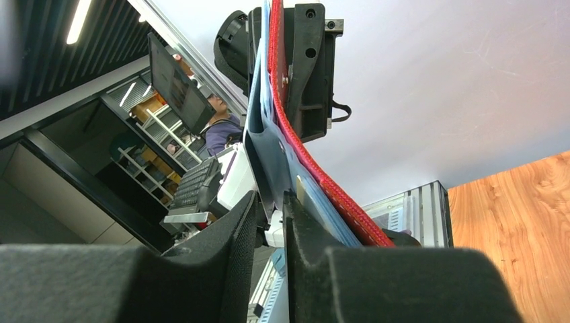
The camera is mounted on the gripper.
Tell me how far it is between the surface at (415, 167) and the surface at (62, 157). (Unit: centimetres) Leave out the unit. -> 417.6
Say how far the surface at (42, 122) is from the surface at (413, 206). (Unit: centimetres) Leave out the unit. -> 431.2
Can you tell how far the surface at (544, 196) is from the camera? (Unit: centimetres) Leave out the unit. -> 49.7
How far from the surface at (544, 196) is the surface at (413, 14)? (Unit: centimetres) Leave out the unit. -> 39.5
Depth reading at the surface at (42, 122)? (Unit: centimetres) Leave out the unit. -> 348.6
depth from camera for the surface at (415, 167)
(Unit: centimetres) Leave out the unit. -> 70.8
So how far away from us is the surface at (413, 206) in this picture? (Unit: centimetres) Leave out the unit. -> 70.3
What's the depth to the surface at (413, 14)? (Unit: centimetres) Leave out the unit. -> 52.5
